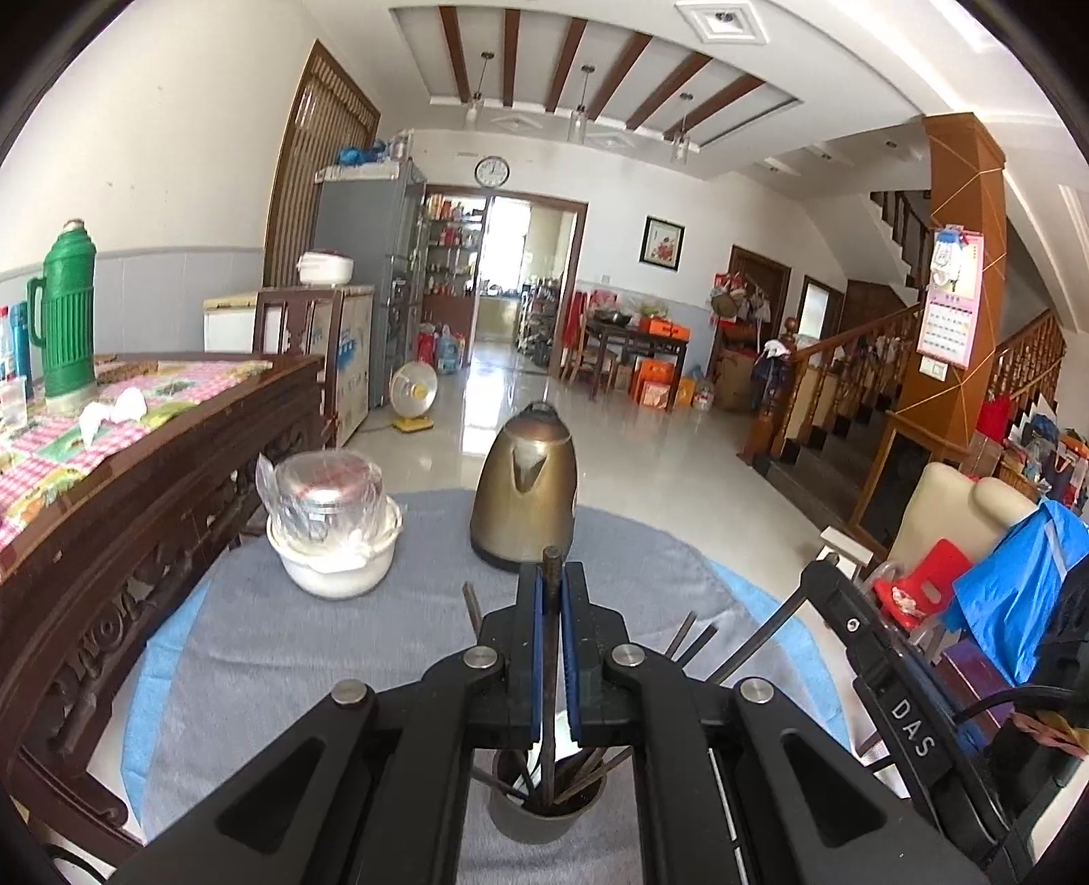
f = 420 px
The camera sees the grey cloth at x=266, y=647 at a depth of 14.5 in.
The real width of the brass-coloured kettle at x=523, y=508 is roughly 5.4 in.
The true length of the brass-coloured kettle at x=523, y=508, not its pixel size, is 9.0 in.
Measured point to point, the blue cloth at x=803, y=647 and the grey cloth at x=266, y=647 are 27.6 in apart.
